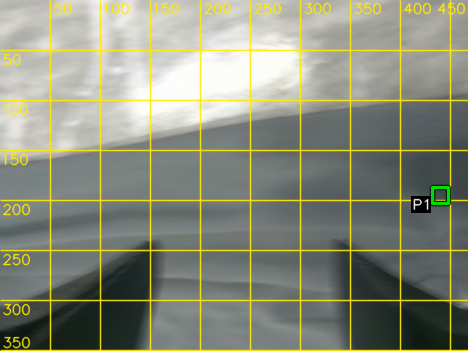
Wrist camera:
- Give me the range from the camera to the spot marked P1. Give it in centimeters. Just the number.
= 17.7
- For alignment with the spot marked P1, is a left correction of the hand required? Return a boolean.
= False
